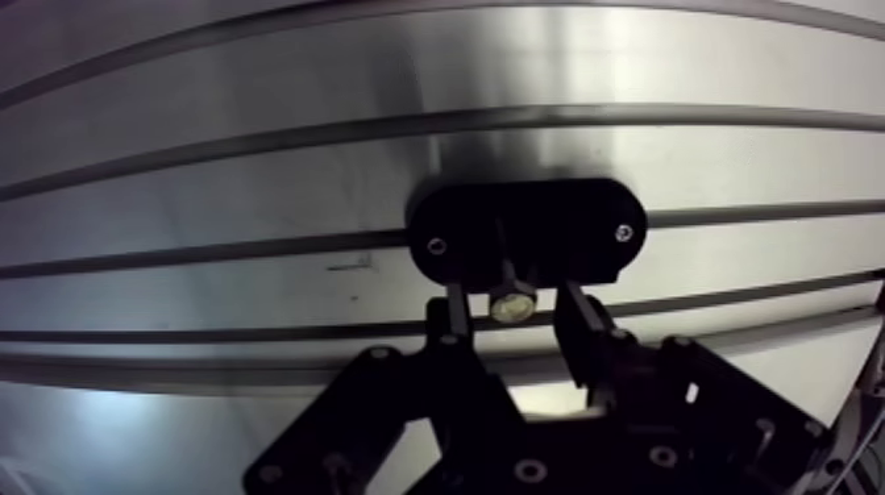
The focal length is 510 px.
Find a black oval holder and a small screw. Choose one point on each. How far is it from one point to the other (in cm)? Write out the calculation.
Black oval holder: pixel (566, 217), depth: about 20.1 cm
Small screw: pixel (436, 246), depth: about 21.3 cm
Offset across the image: about 5.4 cm
Depth offset = 21.3 - 20.1 = 1.2 cm
Total distance = sqrt(offset across the image^2 + depth offset^2) = sqrt(5.4^2 + 1.2^2) = 5.5 cm
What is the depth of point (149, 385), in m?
0.261
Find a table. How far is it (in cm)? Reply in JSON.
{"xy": [264, 171], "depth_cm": 20.6}
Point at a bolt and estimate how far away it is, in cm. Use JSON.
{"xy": [511, 308], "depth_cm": 18.1}
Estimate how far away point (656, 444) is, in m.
0.083
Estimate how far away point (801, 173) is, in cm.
19.9
